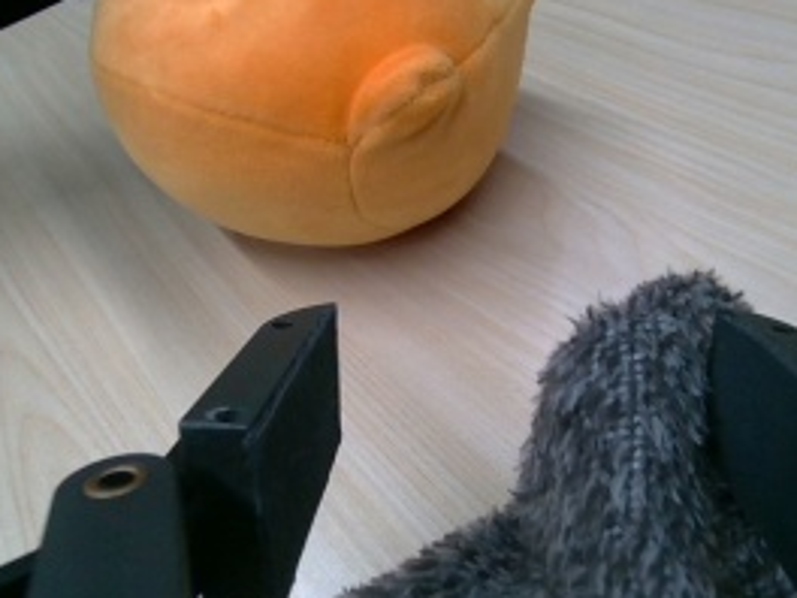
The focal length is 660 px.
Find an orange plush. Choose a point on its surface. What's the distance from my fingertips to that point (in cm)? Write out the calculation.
Where the fingertips would meet: pixel (510, 340), depth ≈ 11.2 cm
Orange plush: pixel (306, 61), depth ≈ 16.9 cm
Ahead = object depth - fingertip depth = 16.9 - 11.2 = 5.7 cm
Right of the fingertips ≈ -4.8 cm
Down from the fingertips ≈ -6.8 cm
Straight-line distance = sqrt(ahead^2 + right^2 + down^2) = sqrt(5.7^2 + (-4.8)^2 + (-6.8)^2) = 10.1 cm
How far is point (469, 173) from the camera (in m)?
0.210
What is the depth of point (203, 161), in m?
0.183
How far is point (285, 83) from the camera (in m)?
0.169
